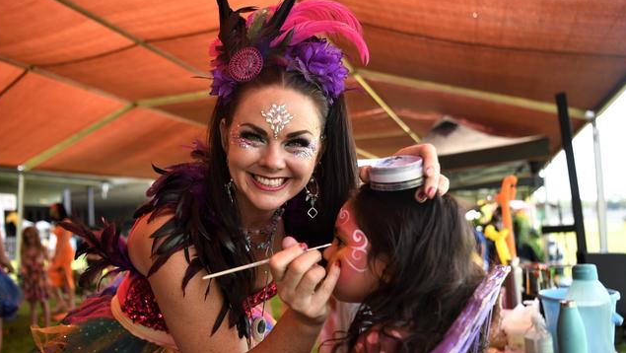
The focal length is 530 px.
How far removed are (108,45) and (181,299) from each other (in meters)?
3.46

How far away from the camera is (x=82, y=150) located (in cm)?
750

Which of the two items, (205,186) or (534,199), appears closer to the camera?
(205,186)

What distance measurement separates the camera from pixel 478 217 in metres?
3.36

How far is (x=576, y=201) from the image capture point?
2.81 m

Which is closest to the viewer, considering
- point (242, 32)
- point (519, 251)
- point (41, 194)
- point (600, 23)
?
point (242, 32)

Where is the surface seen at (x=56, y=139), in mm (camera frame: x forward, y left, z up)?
(6971, 3343, 482)

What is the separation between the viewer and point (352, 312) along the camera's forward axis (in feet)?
5.58

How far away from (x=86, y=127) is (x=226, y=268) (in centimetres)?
602

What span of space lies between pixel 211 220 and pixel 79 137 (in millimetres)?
6237

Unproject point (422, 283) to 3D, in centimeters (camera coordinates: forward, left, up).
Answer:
(108, -22, -22)

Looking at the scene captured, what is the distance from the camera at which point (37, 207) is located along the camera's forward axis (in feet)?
36.4

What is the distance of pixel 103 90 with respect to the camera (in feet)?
18.4

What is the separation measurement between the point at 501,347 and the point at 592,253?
661 millimetres

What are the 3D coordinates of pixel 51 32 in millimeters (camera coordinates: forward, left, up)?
(3793, 1855, 1026)

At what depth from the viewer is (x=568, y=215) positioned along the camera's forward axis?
9.24 m

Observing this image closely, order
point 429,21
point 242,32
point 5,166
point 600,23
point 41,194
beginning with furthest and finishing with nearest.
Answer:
point 41,194
point 5,166
point 429,21
point 600,23
point 242,32

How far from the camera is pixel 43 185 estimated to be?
31.6 feet

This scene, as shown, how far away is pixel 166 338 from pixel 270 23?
2.99 ft

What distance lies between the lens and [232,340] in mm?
1279

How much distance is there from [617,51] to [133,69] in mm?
3858

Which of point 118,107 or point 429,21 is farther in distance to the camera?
point 118,107
